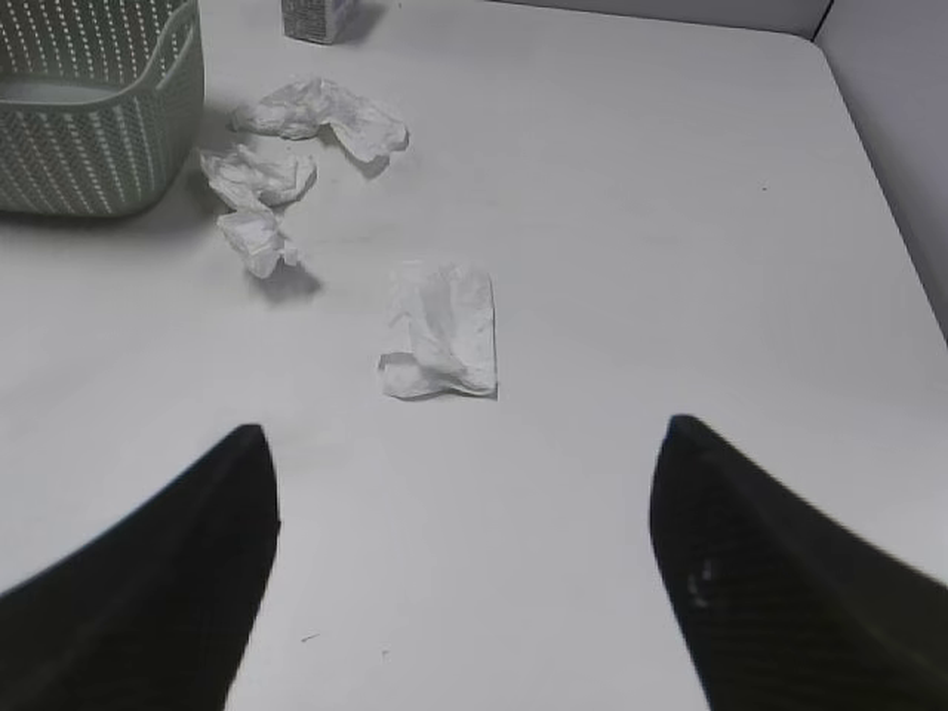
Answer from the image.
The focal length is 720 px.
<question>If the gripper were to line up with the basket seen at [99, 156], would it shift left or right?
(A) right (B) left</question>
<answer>B</answer>
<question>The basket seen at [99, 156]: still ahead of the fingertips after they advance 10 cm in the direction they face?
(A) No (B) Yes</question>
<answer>B</answer>
